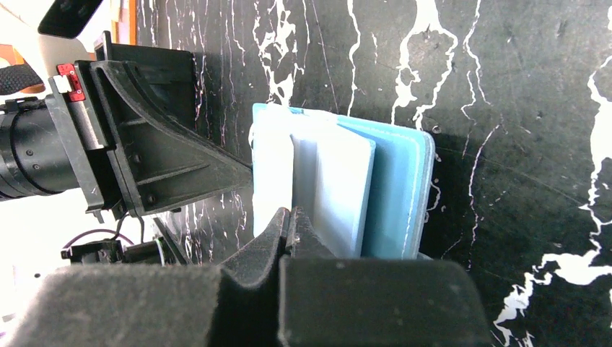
The camera's distance to the point at <176, 107> comes out to thirty-three centimetres.
A string stretched from the point at <544, 259> to the point at <387, 30> would measure ten centimetres.
The point at <88, 92> lies at roughly eighteen centimetres from the camera.
The point at <104, 63> lies at roughly eighteen centimetres from the camera.
The point at <508, 204> sits ten centimetres from the camera.
The point at <544, 259> sits ten centimetres from the camera.
